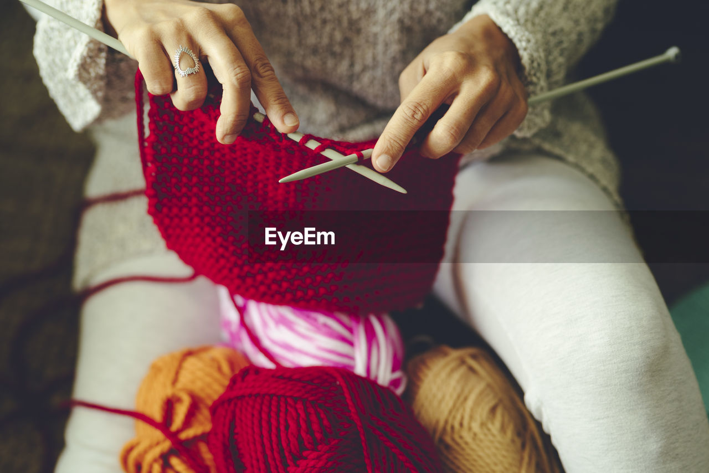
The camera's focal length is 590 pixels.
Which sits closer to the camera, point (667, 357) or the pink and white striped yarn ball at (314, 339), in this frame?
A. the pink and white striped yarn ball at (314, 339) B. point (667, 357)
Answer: B
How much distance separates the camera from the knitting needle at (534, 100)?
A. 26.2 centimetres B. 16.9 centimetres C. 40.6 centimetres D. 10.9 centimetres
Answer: C
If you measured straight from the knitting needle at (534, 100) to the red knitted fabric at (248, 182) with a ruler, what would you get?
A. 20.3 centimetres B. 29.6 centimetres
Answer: A
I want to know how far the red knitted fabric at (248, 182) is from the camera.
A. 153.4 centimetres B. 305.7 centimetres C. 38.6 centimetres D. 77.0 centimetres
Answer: C
